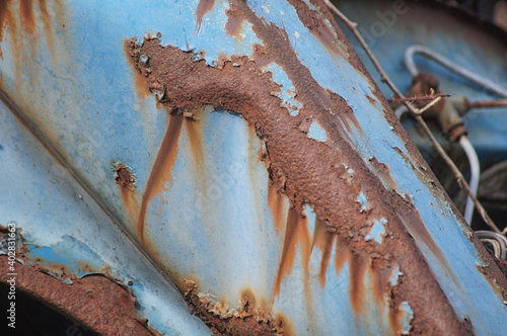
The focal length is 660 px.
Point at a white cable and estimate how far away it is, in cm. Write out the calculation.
Pixel: (473, 175)
Endpoints: (465, 136), (471, 224)
Apparent size = sqrt((471 - 465)**2 + (224 - 136)**2) = 88 px
True size ~ 8.3 cm
Depth = focal length * true size / apparent size = 660 * 8.3 / 88 = 62.3 cm
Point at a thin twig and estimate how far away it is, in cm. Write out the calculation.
Pixel: (419, 97)
Endpoints: (387, 101), (449, 94)
Apparent size = sqrt((449 - 387)**2 + (101 - 94)**2) = 62 px
True size ~ 4.5 cm
Depth = focal length * true size / apparent size = 660 * 4.5 / 62 = 47.9 cm
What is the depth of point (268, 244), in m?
0.374
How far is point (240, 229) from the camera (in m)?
0.383
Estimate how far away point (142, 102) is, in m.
0.389
